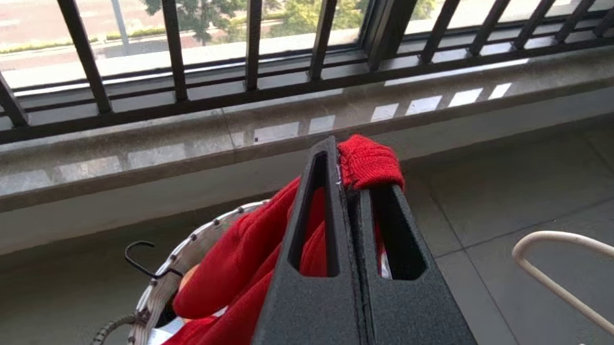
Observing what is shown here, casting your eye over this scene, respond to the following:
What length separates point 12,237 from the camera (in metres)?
0.785

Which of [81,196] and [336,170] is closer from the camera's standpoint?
[336,170]

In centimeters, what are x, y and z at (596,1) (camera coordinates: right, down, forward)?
(72.9, -43.1, 105.8)

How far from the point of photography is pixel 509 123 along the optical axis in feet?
3.717

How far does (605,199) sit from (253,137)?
41.15 inches

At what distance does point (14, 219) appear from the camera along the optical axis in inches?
29.24

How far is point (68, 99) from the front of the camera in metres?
0.728

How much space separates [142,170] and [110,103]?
13.0cm

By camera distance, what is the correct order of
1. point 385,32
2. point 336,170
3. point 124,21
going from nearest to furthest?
point 336,170 → point 124,21 → point 385,32

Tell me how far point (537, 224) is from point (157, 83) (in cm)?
100.6

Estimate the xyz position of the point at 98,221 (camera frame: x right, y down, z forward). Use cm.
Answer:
(-41.3, 9.7, 83.9)

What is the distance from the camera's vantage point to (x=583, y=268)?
1.072m

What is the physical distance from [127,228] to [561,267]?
1.042m

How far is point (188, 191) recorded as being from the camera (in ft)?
2.812

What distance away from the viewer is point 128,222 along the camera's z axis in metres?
0.874

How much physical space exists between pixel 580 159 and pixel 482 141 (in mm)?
367

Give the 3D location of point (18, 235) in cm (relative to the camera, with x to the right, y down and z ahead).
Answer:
(-53.6, 11.7, 78.3)

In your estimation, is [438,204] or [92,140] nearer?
[92,140]

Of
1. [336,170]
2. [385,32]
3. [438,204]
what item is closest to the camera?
[336,170]

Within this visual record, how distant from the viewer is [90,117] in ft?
2.354

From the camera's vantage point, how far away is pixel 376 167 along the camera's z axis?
9.9 cm

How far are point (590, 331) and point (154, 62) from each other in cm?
112.1

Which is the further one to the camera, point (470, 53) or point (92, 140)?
point (470, 53)
